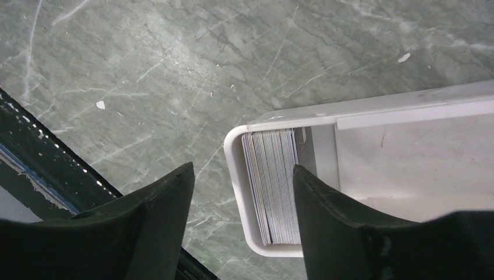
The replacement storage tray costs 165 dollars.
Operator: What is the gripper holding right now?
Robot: The gripper doesn't appear to be holding anything.
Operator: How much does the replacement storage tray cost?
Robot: The replacement storage tray costs 165 dollars.
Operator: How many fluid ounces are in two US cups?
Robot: 16 fluid ounces
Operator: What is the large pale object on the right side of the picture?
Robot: It is a long white container with rounded corners.
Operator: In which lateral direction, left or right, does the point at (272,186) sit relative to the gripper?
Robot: Right
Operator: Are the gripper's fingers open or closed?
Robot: The gripper's fingers are open, with a gap between them.
